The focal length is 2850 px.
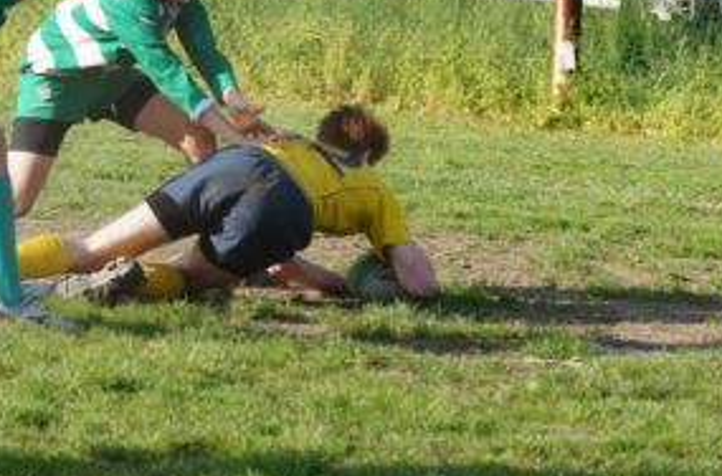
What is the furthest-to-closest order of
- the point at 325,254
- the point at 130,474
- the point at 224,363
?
the point at 325,254, the point at 224,363, the point at 130,474

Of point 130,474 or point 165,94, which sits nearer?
point 130,474

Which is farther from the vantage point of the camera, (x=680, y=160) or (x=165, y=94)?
(x=680, y=160)

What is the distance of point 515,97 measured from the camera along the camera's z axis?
14.7 m

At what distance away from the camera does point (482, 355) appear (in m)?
8.42

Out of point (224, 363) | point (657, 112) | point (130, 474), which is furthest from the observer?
point (657, 112)

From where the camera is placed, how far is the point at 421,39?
15138mm

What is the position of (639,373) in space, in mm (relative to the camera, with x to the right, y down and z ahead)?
(800, 389, 8174)

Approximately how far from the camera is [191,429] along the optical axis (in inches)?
281

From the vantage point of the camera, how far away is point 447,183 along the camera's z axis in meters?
12.0

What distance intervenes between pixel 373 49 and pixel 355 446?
8288mm

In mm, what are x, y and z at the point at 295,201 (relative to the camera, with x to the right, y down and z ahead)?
(-199, -111, 8600)

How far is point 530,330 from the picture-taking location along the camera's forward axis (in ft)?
28.9

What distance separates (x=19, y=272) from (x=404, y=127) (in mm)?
5895

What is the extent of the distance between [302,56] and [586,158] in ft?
8.43

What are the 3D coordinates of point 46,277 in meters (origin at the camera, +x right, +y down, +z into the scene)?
(-0.98, 0.12, 8.84)

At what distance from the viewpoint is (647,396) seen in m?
7.92

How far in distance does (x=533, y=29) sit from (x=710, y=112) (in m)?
1.19

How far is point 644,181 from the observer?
12.5 meters

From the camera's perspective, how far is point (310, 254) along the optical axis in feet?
33.1

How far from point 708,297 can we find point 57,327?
8.07 feet

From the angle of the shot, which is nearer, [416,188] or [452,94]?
[416,188]

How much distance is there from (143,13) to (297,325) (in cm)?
108
